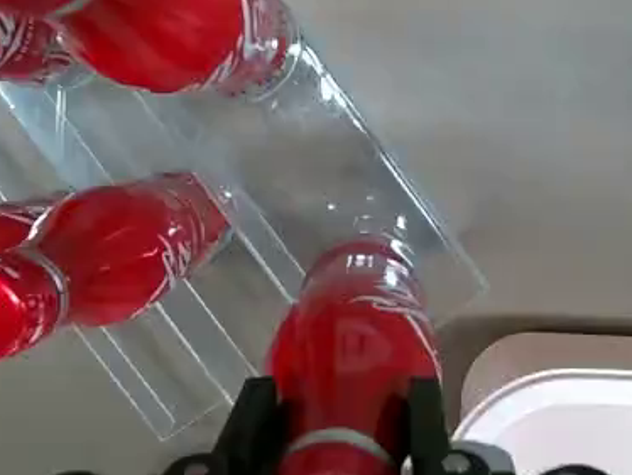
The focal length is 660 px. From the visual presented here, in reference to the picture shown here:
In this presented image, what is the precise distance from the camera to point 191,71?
0.577 feet

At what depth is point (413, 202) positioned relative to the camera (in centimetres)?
43.1

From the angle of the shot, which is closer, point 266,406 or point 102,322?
point 266,406

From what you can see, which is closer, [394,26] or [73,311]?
[73,311]

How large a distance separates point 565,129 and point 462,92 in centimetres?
7.2

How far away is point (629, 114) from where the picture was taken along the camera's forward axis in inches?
15.81

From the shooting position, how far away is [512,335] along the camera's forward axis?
431mm

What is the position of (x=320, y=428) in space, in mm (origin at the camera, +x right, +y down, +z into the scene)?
(1, 38, 136)

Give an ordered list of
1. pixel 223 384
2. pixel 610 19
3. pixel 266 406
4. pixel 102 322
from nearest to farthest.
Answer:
pixel 266 406 < pixel 102 322 < pixel 610 19 < pixel 223 384

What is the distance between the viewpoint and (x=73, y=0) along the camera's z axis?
0.120 m

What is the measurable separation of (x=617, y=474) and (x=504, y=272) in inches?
6.36

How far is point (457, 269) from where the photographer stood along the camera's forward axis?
43.6 centimetres

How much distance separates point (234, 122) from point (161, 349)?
0.165 meters

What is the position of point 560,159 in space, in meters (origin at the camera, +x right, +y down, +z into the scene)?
(0.160, -0.051, 0.413)

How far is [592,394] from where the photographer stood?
11.70 inches

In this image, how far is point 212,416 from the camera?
47.7cm

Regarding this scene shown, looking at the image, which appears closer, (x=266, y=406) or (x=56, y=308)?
(x=266, y=406)

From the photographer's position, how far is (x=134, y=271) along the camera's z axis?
9.51 inches

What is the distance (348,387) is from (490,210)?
0.303 m

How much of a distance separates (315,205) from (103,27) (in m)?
0.291

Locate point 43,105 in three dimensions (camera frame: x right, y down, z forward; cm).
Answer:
(-18.1, -8.9, 45.0)

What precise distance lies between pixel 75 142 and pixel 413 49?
9.23 inches

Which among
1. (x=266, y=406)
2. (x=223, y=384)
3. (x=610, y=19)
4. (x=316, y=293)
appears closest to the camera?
(x=266, y=406)
